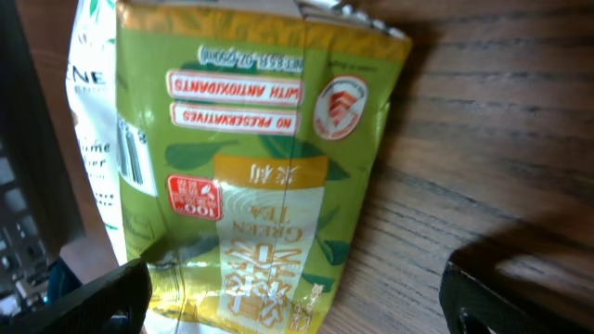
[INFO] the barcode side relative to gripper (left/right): Left.
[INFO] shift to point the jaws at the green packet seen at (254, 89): Left by 0.009 meters; up by 0.058 meters.
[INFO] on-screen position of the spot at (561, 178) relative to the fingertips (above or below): Above.
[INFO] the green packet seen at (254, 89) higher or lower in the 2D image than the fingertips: Higher.
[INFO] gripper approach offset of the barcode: 0.008 meters.
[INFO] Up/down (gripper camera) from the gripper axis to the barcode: Up.
